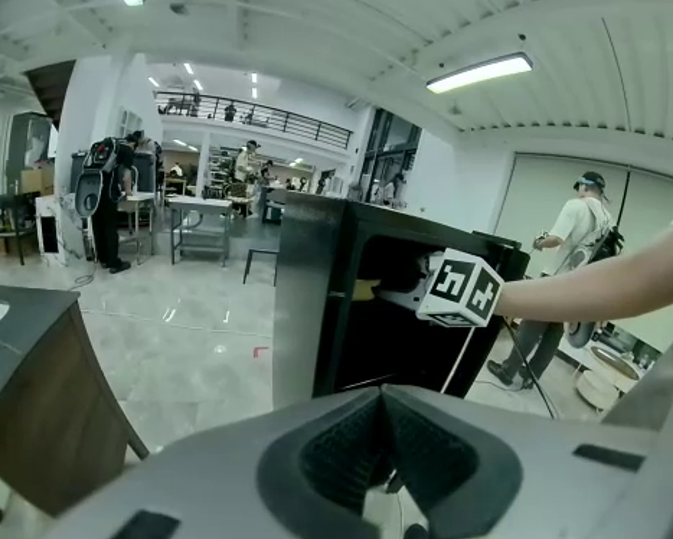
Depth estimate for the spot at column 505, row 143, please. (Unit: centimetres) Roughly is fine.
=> ~250 centimetres.
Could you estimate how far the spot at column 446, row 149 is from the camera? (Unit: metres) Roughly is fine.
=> ~3.59 metres.
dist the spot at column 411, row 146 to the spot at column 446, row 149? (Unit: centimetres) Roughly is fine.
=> ~117 centimetres.
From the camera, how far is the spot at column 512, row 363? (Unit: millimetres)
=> ~1389 millimetres.
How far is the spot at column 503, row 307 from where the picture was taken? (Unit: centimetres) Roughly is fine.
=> ~26 centimetres.
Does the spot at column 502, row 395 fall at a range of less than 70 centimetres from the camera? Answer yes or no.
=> No.
